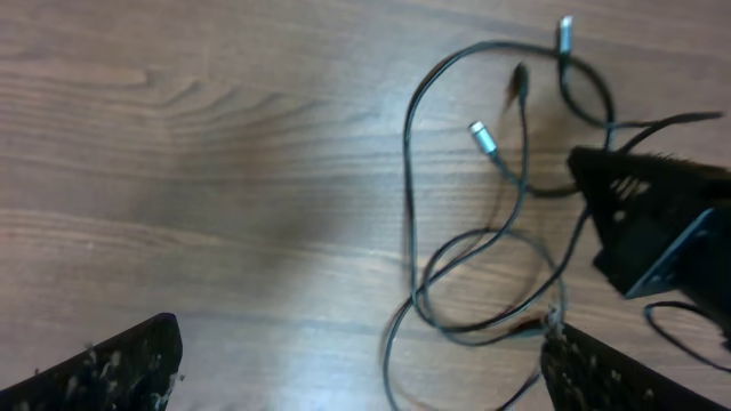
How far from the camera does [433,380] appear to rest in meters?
0.364

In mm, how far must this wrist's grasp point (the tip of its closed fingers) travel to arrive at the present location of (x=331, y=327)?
261

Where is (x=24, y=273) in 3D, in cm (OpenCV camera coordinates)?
(-28.2, 5.6, 30.2)

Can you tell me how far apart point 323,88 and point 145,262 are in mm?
210

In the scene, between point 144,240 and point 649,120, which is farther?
point 649,120

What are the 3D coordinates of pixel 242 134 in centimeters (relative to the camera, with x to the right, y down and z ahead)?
(-10.3, -5.9, 30.5)

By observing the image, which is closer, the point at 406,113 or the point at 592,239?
the point at 406,113

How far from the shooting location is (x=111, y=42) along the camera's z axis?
0.284m

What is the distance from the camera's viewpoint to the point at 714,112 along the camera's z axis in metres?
0.351

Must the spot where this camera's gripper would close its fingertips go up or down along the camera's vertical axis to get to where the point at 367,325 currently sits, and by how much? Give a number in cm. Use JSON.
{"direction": "down", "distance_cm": 7.8}

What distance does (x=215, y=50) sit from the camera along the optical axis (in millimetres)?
293

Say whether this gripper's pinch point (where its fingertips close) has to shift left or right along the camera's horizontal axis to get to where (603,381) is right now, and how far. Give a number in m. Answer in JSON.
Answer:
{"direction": "right", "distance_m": 0.047}

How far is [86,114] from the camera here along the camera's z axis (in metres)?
0.289

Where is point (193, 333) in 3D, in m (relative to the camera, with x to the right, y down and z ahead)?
(-0.154, 0.114, 0.328)

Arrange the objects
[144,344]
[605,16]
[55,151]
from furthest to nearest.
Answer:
[605,16] > [55,151] > [144,344]

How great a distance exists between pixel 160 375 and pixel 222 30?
280 mm

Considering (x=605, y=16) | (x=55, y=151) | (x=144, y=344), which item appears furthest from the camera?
(x=605, y=16)

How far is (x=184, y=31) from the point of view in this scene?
0.288 m

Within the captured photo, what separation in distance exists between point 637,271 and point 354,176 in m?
0.209

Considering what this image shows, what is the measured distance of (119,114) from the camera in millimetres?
292

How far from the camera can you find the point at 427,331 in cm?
35.4

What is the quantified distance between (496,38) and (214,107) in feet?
0.801

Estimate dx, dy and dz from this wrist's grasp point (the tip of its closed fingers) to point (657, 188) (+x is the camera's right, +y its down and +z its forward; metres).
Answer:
(0.160, -0.043, 0.107)

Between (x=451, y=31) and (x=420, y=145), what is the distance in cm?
9.9

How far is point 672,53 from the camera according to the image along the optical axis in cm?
33.7

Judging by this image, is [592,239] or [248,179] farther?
[592,239]

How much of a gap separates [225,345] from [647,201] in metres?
0.337
